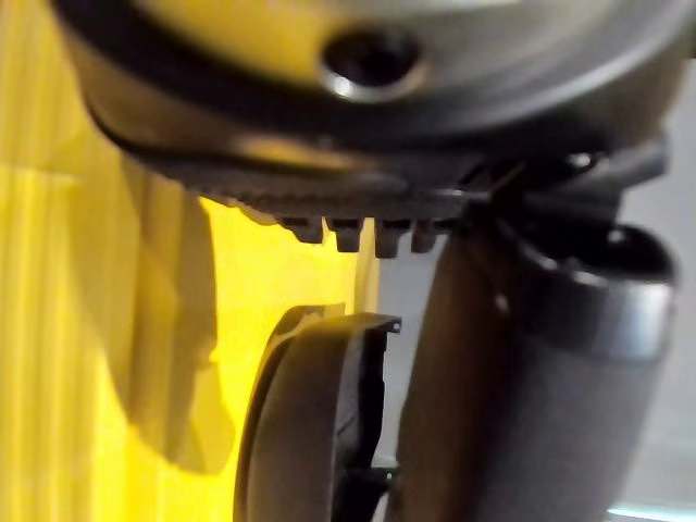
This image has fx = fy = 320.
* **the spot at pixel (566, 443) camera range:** 4.7 centimetres
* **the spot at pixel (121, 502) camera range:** 8.4 centimetres
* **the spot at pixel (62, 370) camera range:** 6.7 centimetres
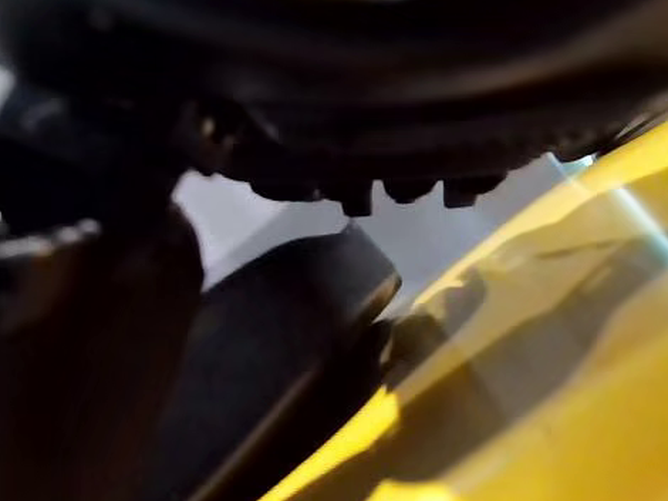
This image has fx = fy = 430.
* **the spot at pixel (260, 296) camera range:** 14.5 centimetres
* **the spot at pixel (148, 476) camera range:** 11.3 centimetres
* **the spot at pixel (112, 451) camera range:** 8.2 centimetres
